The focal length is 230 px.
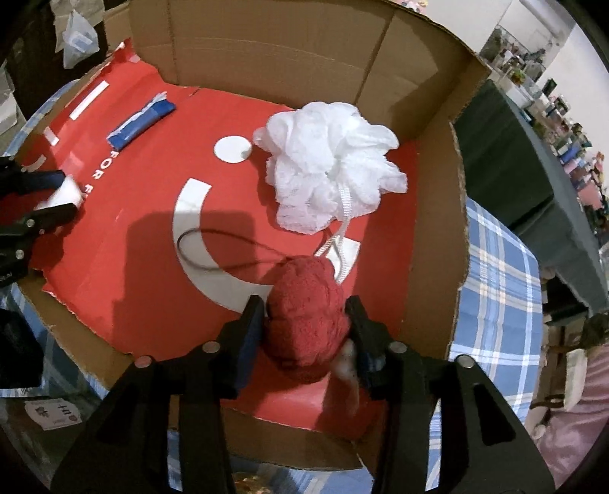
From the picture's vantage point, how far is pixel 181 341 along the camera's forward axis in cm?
12.2

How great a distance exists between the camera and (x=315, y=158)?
0.13 metres

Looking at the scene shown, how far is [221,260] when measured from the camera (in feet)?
0.48

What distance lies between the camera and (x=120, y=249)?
0.438ft

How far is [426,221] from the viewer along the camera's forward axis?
0.446 feet

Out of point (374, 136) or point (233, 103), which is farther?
point (233, 103)

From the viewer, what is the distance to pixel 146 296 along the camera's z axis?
12.7cm

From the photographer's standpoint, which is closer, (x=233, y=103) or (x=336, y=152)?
(x=336, y=152)

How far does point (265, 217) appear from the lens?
16.4cm

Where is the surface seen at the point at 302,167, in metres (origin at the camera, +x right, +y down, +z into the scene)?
(0.000, -0.044, 0.133)

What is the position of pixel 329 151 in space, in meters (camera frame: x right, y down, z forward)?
(0.016, -0.053, 0.130)

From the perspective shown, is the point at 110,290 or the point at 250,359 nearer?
the point at 250,359

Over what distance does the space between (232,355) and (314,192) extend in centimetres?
10.1

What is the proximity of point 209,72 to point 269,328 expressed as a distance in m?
0.26

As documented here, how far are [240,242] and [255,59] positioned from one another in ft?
0.58

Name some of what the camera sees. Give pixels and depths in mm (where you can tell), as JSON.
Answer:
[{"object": "white mesh bath puff", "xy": [327, 167]}, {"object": "box", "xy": [437, 236], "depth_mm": 119}, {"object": "red yarn ball", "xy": [304, 315], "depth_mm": 91}]

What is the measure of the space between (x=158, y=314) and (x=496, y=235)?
0.34 meters

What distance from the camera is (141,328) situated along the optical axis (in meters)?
0.12
